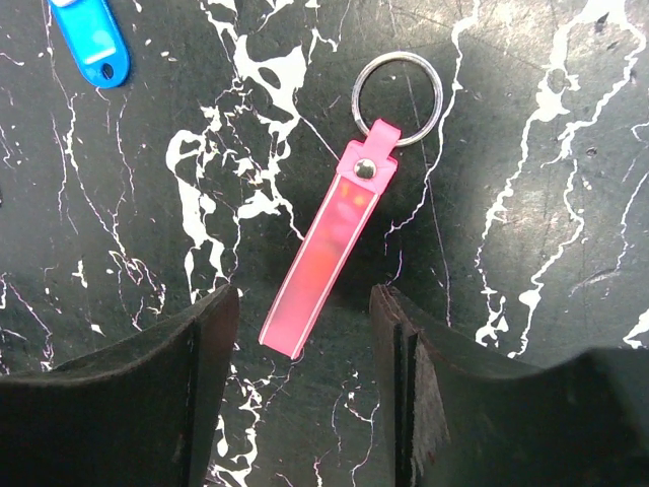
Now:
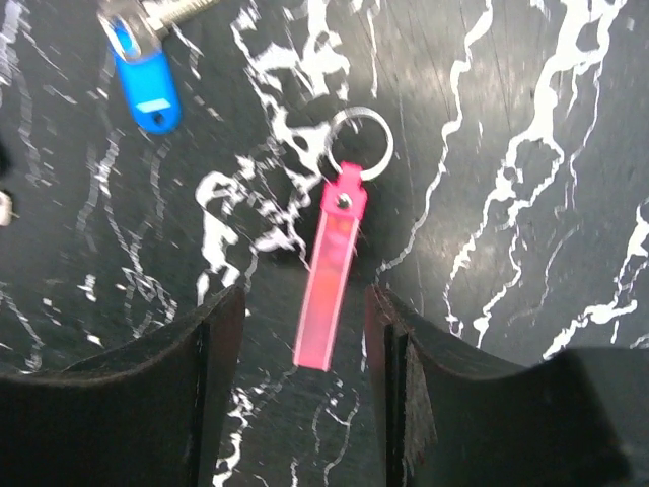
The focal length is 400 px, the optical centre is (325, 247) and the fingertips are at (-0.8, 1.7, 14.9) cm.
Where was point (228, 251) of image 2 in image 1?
[208, 222]
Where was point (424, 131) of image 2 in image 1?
[426, 33]
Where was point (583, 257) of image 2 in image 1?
out of view
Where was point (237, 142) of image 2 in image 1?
[197, 87]
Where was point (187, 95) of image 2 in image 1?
[132, 35]
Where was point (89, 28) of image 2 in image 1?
out of view
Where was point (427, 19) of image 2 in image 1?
out of view
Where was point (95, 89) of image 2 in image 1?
[42, 46]
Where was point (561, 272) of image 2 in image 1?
[646, 219]
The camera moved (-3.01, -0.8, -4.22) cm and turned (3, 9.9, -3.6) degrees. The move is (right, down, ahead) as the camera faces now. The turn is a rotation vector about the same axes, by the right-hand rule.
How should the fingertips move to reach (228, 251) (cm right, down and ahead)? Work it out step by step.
In image 1: (208, 222)
Lens distortion: small
Corrected for the turn = (208, 222) rotated by (-3, -9.9, 3.6) degrees = (130, 232)
Disparity in x = 130 − 228 = -98 px
Pixels from centre = 130 − 325 = -195 px
Depth = (focal length × move right − pixels from centre × move ahead) ÷ disparity = (400 × (-3.01) − (-195) × (-4.22)) ÷ (-98) = (-1204 − 822.9) ÷ (-98) = -2026.9 ÷ (-98) = 20.7 cm
Right of the camera = (x − centre x) × depth ÷ focal length = (228 − 325) × 20.7 ÷ 400 = -5.0 cm
Down from the camera = (y − centre y) × depth ÷ focal length = (251 − 247) × 20.7 ÷ 400 = 0.2 cm
Offset = (right, down, depth) − fingertips = (-5.0, 0.2, 20.7) − (-0.8, 1.7, 14.9) = (-4.2, -1.5, 5.8) cm
If I closed now, would that point be between the fingertips? no
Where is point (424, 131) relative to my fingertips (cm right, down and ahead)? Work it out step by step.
In image 1: (426, 33)
Lens distortion: small
Corrected for the turn = (426, 33) rotated by (-3, -9.9, 3.6) degrees = (365, 69)
Disparity in y = 69 − 131 = -62 px
Pixels from centre = 69 − 247 = -178 px
Depth = (focal length × move down − pixels from centre × move ahead) ÷ disparity = (400 × (-0.8) − (-178) × (-4.22)) ÷ (-62) = (-320 − 751.16) ÷ (-62) = -1071.16 ÷ (-62) = 17.3 cm
Right of the camera = (x − centre x) × depth ÷ focal length = (424 − 325) × 17.3 ÷ 400 = 4.3 cm
Down from the camera = (y − centre y) × depth ÷ focal length = (131 − 247) × 17.3 ÷ 400 = -5.0 cm
Offset = (right, down, depth) − fingertips = (4.3, -5.0, 17.3) − (-0.8, 1.7, 14.9) = (5.1, -6.7, 2.4) cm
If I closed now, would that point be between the fingertips? no
